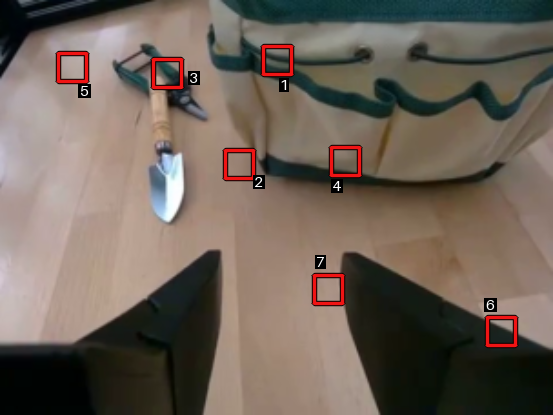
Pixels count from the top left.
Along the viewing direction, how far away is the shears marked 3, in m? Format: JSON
{"result_m": 0.408}
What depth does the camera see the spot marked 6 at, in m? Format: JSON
{"result_m": 0.065}
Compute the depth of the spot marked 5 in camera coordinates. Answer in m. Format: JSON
{"result_m": 0.473}
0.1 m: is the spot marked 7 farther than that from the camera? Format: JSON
{"result": true}
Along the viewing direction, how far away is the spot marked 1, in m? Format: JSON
{"result_m": 0.195}
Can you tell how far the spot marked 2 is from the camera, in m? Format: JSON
{"result_m": 0.315}
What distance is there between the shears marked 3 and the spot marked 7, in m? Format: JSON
{"result_m": 0.307}
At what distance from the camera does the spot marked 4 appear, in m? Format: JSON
{"result_m": 0.252}
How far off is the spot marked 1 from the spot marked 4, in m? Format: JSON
{"result_m": 0.086}
